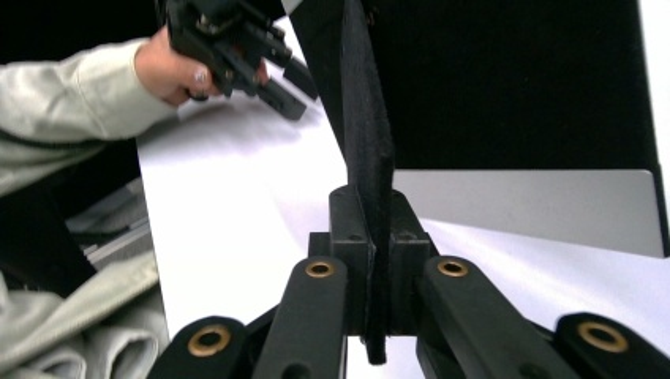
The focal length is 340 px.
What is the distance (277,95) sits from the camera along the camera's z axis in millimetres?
299

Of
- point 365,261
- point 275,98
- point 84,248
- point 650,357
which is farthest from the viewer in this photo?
point 84,248

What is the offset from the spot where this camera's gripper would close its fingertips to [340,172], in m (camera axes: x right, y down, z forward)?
(-0.004, -0.019, 0.153)

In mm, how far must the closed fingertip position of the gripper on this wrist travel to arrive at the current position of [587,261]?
136

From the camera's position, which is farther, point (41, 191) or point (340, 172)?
point (41, 191)

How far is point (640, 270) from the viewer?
0.535 ft

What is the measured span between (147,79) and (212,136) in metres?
0.08

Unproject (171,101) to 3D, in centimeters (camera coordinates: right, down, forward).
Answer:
(-16.6, -8.9, 34.7)

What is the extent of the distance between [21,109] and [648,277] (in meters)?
0.49

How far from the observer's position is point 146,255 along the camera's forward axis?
1.161 feet

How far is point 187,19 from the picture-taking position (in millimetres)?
276

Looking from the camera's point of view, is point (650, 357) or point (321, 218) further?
point (321, 218)

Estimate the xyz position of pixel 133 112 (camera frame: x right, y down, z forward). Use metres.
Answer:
(-0.199, -0.076, 0.337)

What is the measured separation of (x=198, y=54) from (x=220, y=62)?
2.1 cm

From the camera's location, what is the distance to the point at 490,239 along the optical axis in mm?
194

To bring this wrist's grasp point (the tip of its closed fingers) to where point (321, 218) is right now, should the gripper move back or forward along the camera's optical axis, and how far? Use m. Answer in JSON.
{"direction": "forward", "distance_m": 0.126}

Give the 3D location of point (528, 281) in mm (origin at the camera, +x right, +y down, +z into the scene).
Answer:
(98, 47, 172)

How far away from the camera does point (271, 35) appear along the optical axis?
0.31m

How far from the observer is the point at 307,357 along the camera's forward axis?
0.05 metres

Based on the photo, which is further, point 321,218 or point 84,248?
point 84,248

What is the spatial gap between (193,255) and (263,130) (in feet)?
0.46

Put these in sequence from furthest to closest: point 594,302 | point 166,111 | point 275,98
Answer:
1. point 166,111
2. point 275,98
3. point 594,302

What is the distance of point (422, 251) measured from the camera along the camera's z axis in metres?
0.08

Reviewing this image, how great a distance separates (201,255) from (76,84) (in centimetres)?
22.3

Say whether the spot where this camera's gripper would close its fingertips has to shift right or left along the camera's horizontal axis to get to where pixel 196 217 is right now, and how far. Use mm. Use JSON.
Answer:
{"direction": "left", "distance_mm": 118}

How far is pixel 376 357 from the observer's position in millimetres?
81

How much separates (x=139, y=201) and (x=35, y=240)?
118.4 cm
